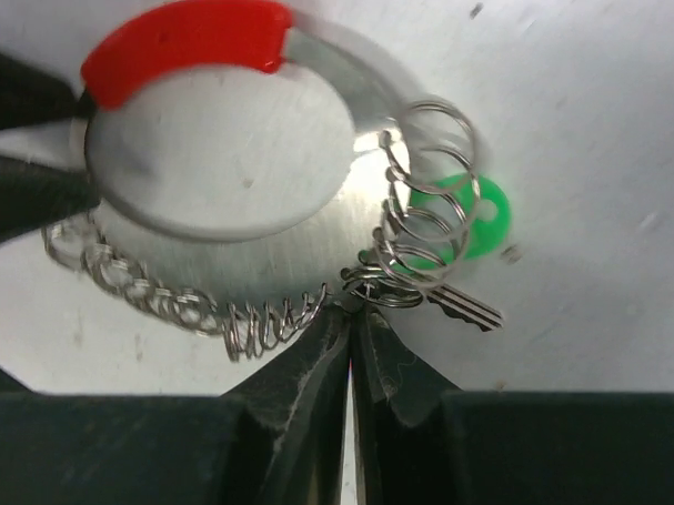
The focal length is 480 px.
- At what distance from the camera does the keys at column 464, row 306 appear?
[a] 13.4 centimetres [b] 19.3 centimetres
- [a] 13.4 centimetres
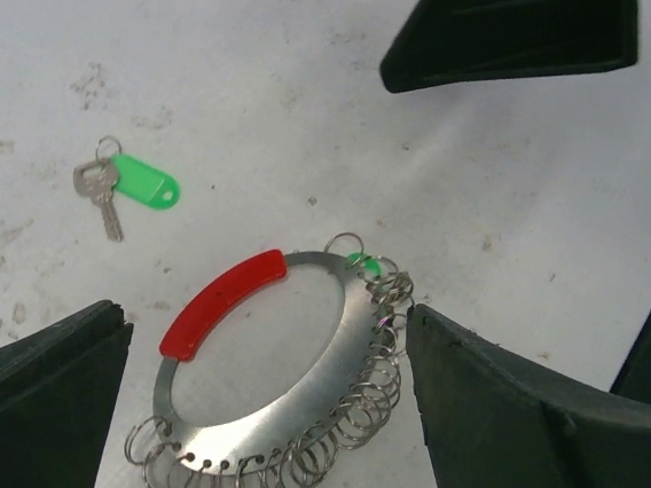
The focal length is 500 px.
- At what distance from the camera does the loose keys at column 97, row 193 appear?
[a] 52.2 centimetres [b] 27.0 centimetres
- [b] 27.0 centimetres
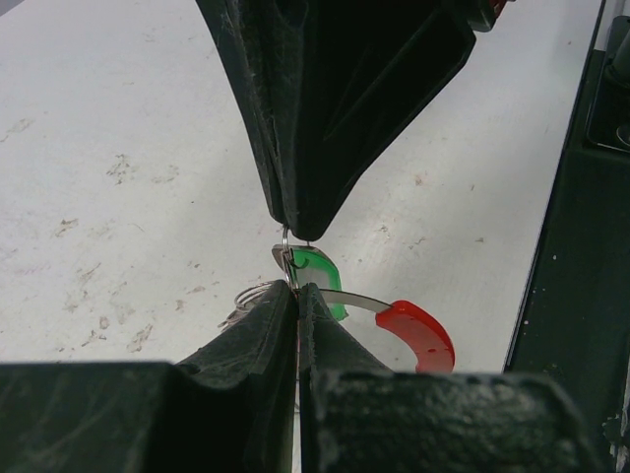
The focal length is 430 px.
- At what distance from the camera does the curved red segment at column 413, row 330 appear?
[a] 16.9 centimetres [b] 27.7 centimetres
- [a] 16.9 centimetres
